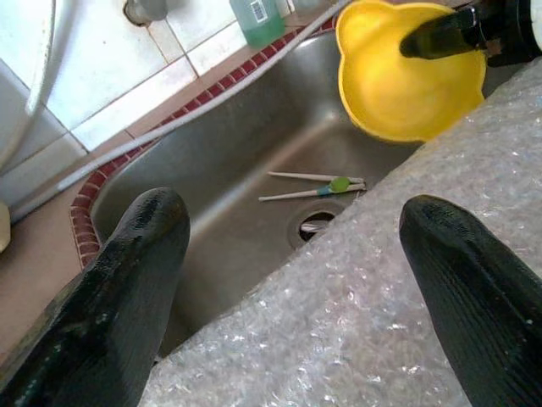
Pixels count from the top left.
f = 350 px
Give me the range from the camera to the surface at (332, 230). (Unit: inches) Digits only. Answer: 6.8
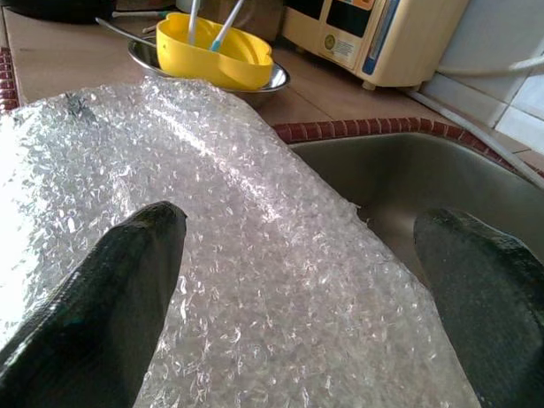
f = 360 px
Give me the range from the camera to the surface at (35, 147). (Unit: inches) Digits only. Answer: 8.0
